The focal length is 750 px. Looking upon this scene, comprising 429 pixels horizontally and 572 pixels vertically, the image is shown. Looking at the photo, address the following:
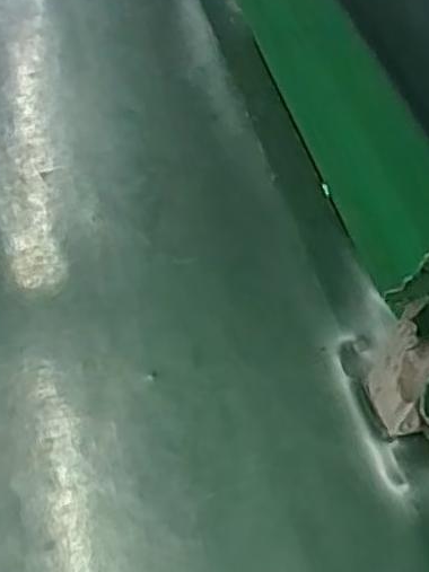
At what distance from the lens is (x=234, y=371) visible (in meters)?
0.516

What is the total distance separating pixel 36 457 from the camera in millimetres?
460

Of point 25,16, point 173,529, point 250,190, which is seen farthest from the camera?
point 25,16

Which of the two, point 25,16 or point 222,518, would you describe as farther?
point 25,16

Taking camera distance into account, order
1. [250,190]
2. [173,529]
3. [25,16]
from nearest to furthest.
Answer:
[173,529]
[250,190]
[25,16]

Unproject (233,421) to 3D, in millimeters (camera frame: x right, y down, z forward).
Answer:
(11, 83, 494)

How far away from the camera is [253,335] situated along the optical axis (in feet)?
1.744

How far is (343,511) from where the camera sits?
0.468 meters

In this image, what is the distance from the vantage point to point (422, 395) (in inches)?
17.67

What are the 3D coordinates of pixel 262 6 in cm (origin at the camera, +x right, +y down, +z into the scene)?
(5.3, -31.0, 80.5)

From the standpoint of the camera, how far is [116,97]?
67.2 cm

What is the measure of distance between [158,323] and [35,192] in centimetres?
15.8

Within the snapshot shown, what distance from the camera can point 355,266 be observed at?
0.575 m

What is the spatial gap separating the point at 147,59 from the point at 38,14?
0.131m

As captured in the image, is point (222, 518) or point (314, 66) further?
point (314, 66)

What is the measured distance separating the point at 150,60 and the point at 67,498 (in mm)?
437

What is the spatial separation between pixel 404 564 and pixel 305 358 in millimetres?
136

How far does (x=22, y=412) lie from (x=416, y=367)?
9.37 inches

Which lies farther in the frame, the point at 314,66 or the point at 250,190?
the point at 314,66

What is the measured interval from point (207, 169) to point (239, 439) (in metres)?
0.241

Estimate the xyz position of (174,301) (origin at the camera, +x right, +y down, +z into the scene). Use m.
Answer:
(-0.029, 0.009, 0.544)

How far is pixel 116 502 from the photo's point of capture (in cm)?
45.3

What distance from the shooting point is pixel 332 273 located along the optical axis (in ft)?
1.856
